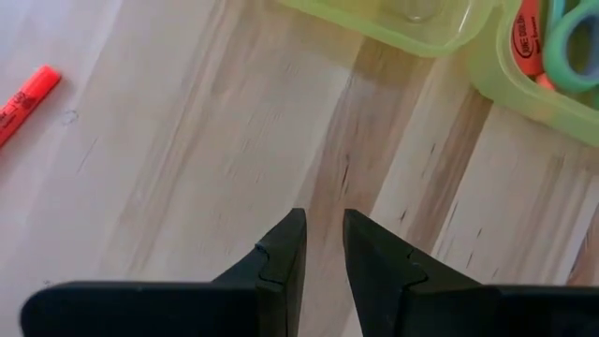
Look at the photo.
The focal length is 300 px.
Query: Determine whether the orange marker seen at x=21, y=104 is positioned to the right of the gripper in the frame.
[A] Yes [B] No
Result: B
Query: how far the orange eraser seen at x=527, y=50 from gripper fingers
[A] 16.7 cm [B] 29.2 cm [C] 51.2 cm
Result: A
Query: how far left or right do the fingers have to go to be in line with the green-handled scissors
[A] 14.0 cm right [B] 14.0 cm left
Result: A
Query: Wrist camera view: which way, up or down, to aim the gripper at the orange marker seen at x=21, y=104?
[A] up [B] down
Result: A
Query: Could you estimate how far the green-handled scissors is from the camera?
[A] 16.6 cm [B] 10.4 cm
Result: A
